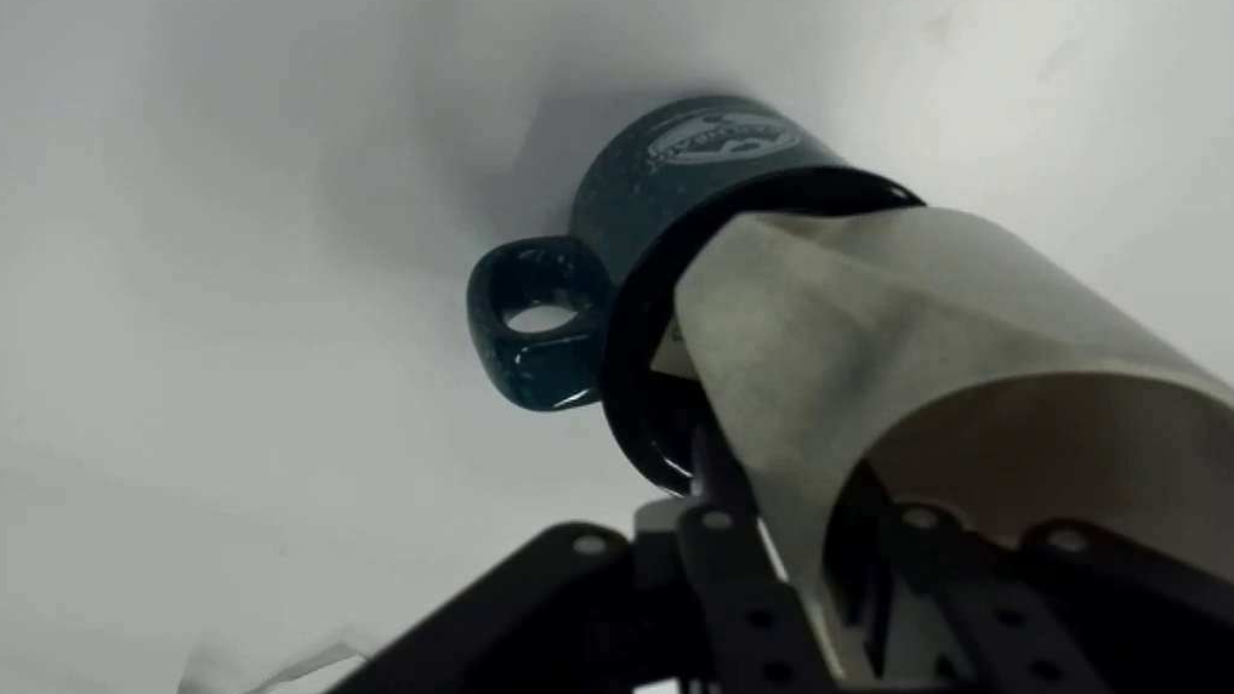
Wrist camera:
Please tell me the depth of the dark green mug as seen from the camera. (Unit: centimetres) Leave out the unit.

25.4

